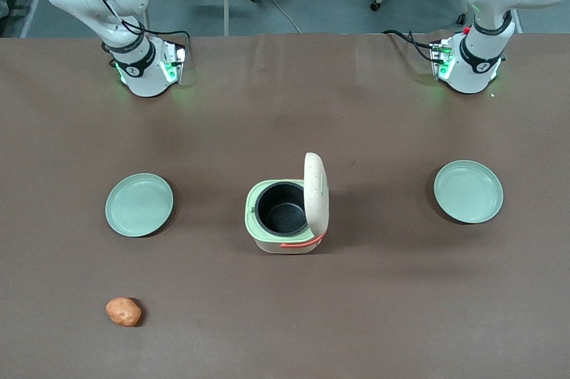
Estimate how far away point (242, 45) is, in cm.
136.0
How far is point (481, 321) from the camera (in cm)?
101.9
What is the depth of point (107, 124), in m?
1.262
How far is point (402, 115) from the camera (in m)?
1.254
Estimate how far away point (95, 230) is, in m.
1.137
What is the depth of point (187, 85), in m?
1.310
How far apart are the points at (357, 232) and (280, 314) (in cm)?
31.3
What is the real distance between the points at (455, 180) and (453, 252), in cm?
22.2
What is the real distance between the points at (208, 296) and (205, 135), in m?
0.505
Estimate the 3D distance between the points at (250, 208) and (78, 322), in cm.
56.2
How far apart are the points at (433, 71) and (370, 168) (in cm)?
42.2
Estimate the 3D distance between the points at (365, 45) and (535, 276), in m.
0.902
